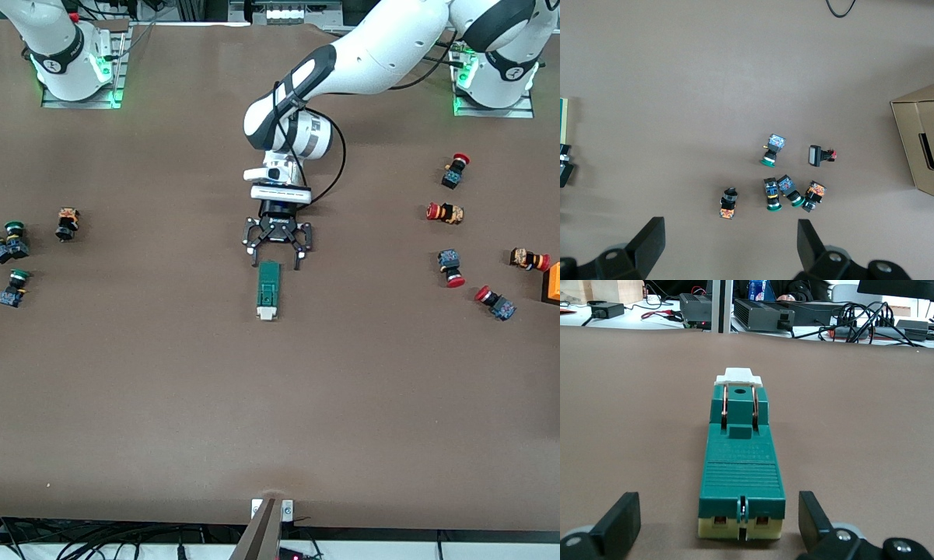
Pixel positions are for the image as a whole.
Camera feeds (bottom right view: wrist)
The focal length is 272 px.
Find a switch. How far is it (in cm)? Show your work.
Position in the image: (741, 456)
Edge pixels: (704, 451), (776, 456)
Span in the image = sqrt((776 - 704)**2 + (456 - 451)**2) = 72 px
Actual span ~ 4.1 cm
Depth = focal length * actual span / span in the image = 272 * 4.1 / 72 = 15.5 cm
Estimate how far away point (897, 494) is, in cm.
17.7
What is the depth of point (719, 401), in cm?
18.5
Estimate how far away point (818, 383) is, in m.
0.356
